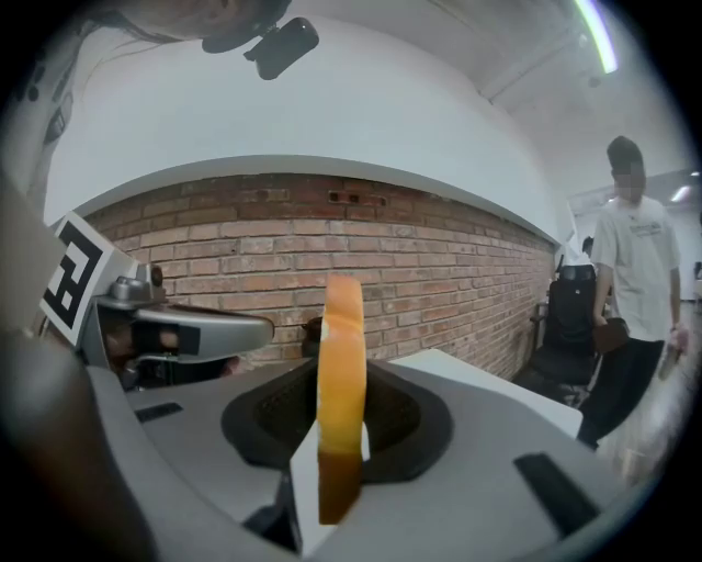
[INFO] the surface at x=383, y=328 camera range: 0.586m
[INFO] the surface at x=296, y=261 depth value: 0.504m
[INFO] the surface at x=333, y=310/the surface at x=313, y=190 closer to camera: the surface at x=333, y=310
[INFO] spatial distance the surface at x=371, y=259 to the surface at x=471, y=152: 0.760m
